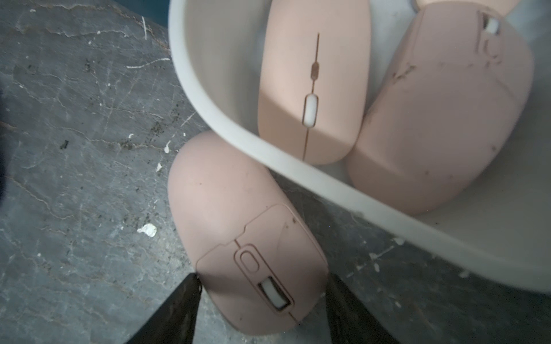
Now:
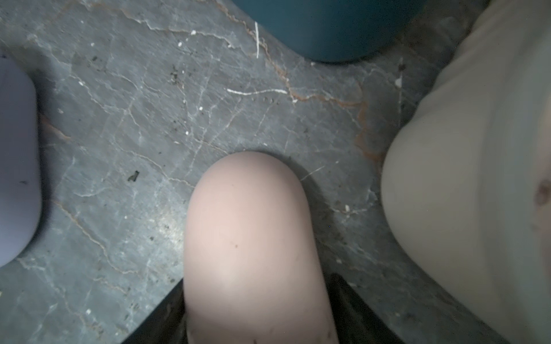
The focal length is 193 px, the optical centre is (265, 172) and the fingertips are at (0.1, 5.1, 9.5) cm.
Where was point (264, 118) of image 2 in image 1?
[155, 81]
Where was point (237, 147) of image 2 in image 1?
[137, 106]
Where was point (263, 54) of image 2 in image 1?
[150, 36]
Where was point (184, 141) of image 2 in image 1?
[99, 111]
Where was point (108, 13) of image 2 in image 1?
[37, 32]
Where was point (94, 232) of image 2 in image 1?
[38, 193]
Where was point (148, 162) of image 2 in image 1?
[74, 132]
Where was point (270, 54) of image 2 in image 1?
[154, 35]
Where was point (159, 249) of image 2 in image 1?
[88, 195]
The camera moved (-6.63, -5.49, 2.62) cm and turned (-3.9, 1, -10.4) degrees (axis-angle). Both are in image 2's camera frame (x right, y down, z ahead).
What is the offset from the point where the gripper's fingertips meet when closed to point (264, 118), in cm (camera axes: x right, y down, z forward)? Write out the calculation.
In image 1: (155, 81)
Lens distortion: small
Corrected for the turn = (155, 81) rotated by (3.9, -1, 10.4) degrees = (167, 44)
Shift in x = 167 − 264 = -97 px
Pixels from centre = 167 − 265 = -98 px
Depth = (focal length × move right − pixels from centre × move ahead) ÷ shift = (193 × (-6.63) − (-98) × 2.62) ÷ (-97) = (-1279.59 − (-256.76)) ÷ (-97) = -1022.83 ÷ (-97) = 10.5 cm
Right of the camera ≈ 0.0 cm
Down from the camera ≈ -2.7 cm
From the fingertips = (right, down, depth) − fingertips = (0.0, -2.7, 10.5) − (0.1, 5.1, 9.5) = (-0.1, -7.8, 1.0) cm
Between the fingers? no
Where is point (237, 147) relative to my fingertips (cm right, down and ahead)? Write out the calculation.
In image 1: (137, 106)
Lens distortion: small
Corrected for the turn = (137, 106) rotated by (3.9, -1, 10.4) degrees = (144, 67)
Shift in x = 144 − 237 = -93 px
Pixels from centre = 144 − 265 = -121 px
Depth = (focal length × move right − pixels from centre × move ahead) ÷ shift = (193 × (-6.63) − (-121) × 2.62) ÷ (-93) = (-1279.59 − (-317.02)) ÷ (-93) = -962.57 ÷ (-93) = 10.4 cm
Right of the camera = (x − centre x) × depth ÷ focal length = (237 − 265) × 10.4 ÷ 193 = -1.5 cm
Down from the camera = (y − centre y) × depth ÷ focal length = (147 − 172) × 10.4 ÷ 193 = -1.3 cm
From the fingertips = (right, down, depth) − fingertips = (-1.5, -1.3, 10.4) − (0.1, 5.1, 9.5) = (-1.6, -6.4, 0.9) cm
Between the fingers? no
